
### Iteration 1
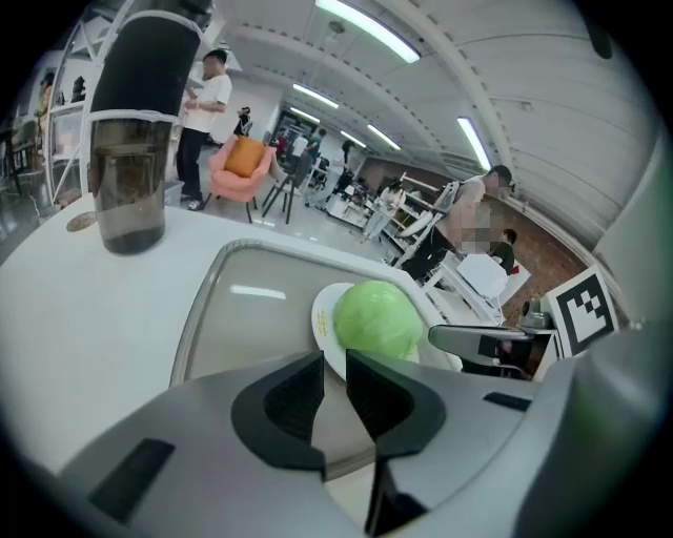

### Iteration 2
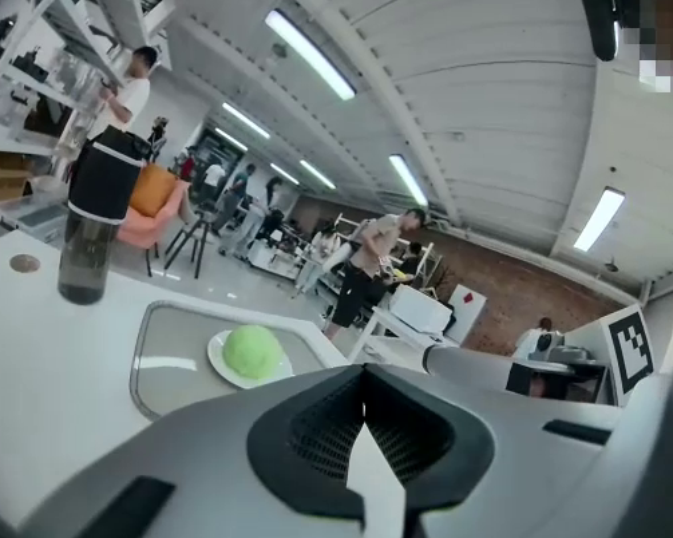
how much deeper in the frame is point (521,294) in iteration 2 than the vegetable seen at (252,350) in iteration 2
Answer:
Just about 7.6 feet.
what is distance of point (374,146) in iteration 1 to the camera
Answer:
It's roughly 15.6 feet from the lens.
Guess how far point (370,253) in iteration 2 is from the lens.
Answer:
About 6.2 feet.
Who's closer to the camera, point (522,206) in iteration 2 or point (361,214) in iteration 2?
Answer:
Point (522,206) in iteration 2 is closer.
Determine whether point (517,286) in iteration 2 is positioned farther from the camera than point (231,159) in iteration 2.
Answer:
No
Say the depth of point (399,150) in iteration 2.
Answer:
9.4 feet from the camera.
